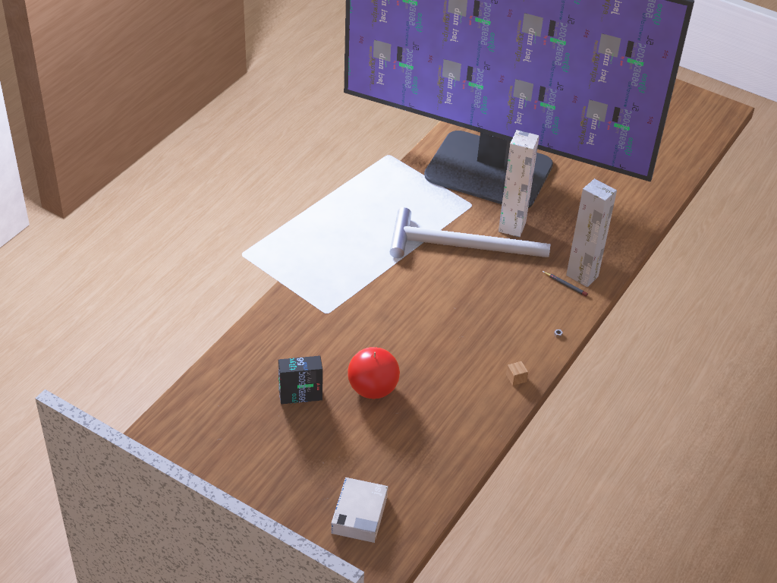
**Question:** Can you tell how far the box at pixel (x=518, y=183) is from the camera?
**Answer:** 7.7 ft

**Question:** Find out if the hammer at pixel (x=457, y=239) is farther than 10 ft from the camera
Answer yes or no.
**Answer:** No

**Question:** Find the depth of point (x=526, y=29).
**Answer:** 7.5 ft

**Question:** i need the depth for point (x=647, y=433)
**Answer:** 10.1 ft

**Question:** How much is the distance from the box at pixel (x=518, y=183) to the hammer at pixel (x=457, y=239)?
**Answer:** 0.5 ft

